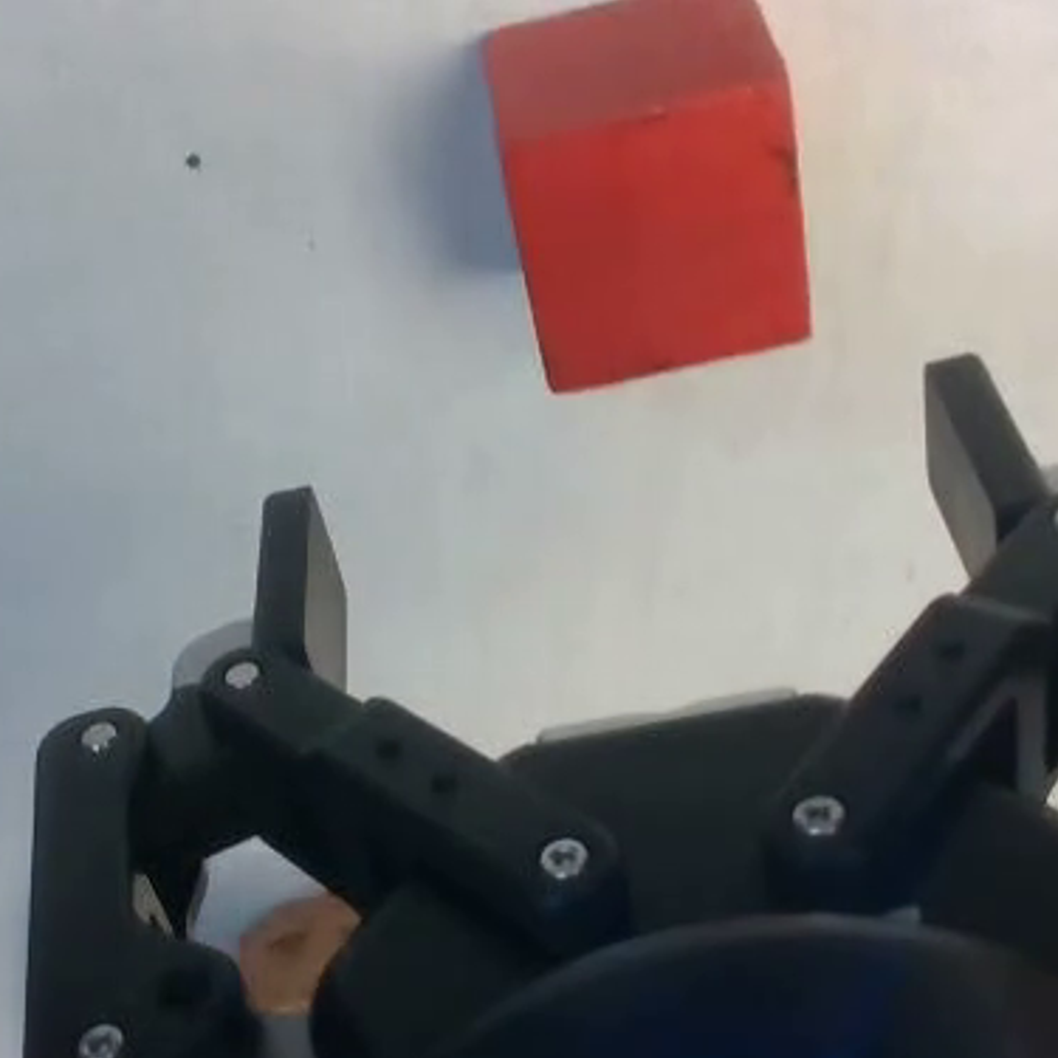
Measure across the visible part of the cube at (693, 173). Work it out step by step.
Real size ≈ 4.7 cm
Edges: (510, 212), (795, 152)
Size in the image = √((795 - 510)² + (212 - 152)²) = 291 px
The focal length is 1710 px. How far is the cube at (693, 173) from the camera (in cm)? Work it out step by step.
Distance = focal length × real size / size in the image = 1710 × 4.7 / 291 = 27.6 cm
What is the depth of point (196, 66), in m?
0.323
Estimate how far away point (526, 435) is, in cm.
37.7
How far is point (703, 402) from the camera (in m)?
0.373
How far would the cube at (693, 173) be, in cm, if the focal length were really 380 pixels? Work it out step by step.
Distance = focal length × real size / size in the image = 380 × 4.7 / 291 = 6.1 cm
